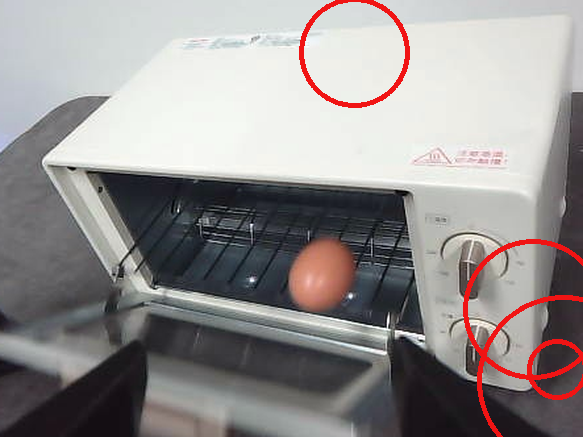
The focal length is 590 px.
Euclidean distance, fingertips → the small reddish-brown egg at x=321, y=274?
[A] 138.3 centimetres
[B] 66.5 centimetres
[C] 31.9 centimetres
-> [C] 31.9 centimetres
